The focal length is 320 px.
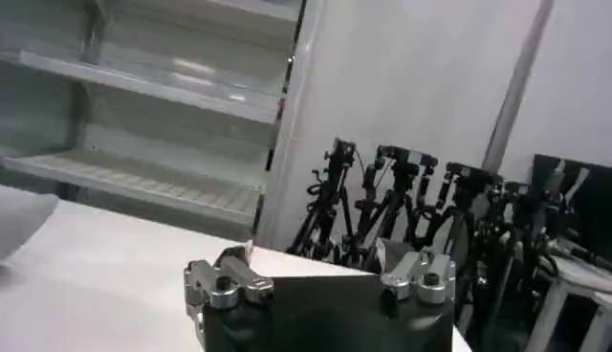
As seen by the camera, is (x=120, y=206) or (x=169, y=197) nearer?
(x=169, y=197)

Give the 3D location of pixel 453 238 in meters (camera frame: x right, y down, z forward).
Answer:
(0.566, 0.222, 1.242)

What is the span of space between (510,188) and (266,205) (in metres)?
1.032

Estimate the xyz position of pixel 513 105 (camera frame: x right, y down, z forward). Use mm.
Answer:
(1033, -386, 1588)

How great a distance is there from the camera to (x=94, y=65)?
54.52 inches

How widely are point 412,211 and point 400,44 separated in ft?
2.689

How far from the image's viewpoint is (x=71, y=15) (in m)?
1.252

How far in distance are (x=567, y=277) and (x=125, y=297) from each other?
1.425 m

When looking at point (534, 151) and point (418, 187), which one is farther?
point (534, 151)

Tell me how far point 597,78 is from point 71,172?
236.9 cm

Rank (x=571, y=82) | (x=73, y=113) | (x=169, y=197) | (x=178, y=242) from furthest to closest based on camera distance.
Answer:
(x=571, y=82)
(x=73, y=113)
(x=169, y=197)
(x=178, y=242)

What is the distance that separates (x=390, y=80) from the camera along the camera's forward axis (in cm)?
156.6

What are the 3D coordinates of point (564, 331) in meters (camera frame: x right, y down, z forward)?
(1.411, 0.825, 1.737)

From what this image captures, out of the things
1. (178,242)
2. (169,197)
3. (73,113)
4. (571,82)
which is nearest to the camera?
(178,242)

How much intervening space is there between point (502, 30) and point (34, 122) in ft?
6.848

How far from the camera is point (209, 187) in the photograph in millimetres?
1340

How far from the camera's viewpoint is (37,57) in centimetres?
106.3

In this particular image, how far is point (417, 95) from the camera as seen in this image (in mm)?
1585

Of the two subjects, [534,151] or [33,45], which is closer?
[33,45]

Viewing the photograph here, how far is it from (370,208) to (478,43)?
1.030m

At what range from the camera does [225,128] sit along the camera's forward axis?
4.744ft

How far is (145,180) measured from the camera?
1.241 metres

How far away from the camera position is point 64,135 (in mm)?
1378
